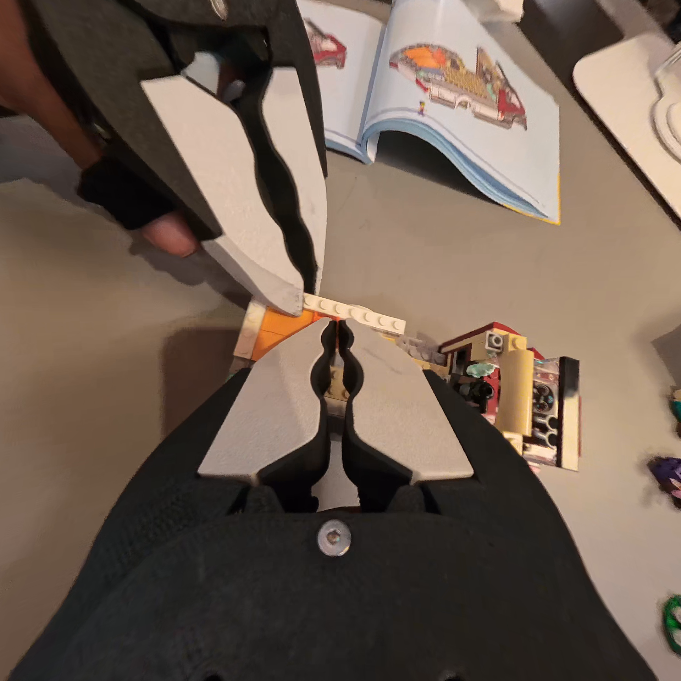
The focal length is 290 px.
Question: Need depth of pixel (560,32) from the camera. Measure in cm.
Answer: Looks like 28.0 cm.

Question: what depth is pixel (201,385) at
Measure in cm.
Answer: The camera is 15.6 cm from pixel (201,385).

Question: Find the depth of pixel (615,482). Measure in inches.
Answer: It's 7.4 in away.

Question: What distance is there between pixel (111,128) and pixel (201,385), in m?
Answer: Estimated: 0.116 m.

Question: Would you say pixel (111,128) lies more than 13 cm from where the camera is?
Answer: No.

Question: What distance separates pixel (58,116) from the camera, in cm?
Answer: It's roughly 8.6 cm from the lens.

